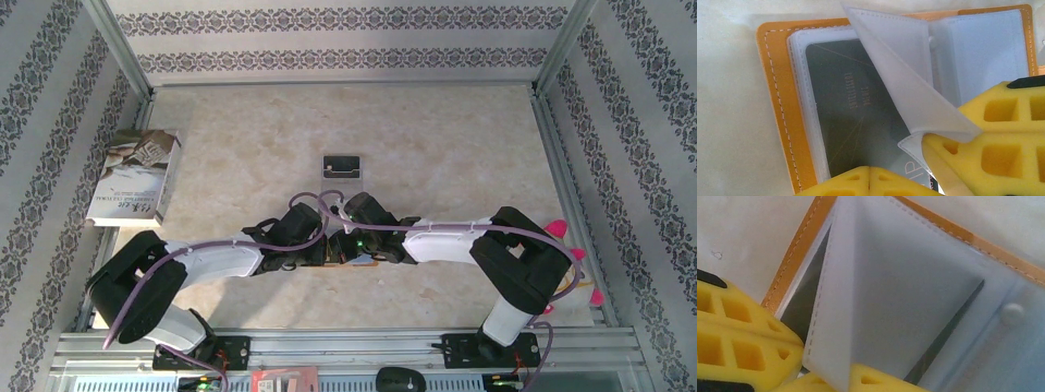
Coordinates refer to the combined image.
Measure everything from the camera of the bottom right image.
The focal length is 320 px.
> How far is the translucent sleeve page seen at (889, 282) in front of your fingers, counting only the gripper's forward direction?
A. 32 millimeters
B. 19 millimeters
B.
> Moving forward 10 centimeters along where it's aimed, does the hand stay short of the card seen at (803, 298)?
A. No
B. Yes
A.
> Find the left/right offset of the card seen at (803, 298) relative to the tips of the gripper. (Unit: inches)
left: 0.6 inches
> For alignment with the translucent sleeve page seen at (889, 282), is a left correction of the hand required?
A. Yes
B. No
B.
